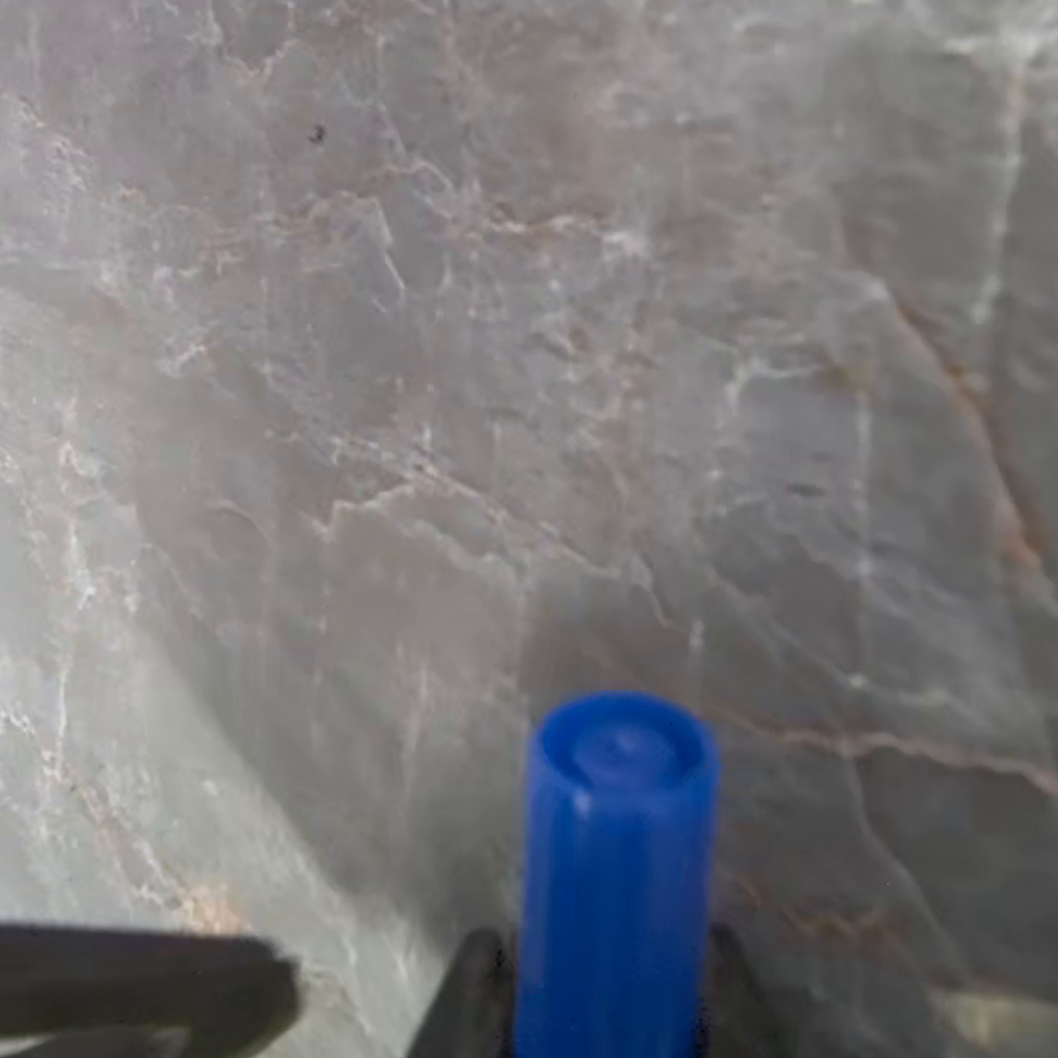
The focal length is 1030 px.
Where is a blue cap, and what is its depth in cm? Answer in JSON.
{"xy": [626, 766], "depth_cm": 7.2}
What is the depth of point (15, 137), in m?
0.21
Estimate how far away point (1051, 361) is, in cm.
7.4
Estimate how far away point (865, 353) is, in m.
0.08
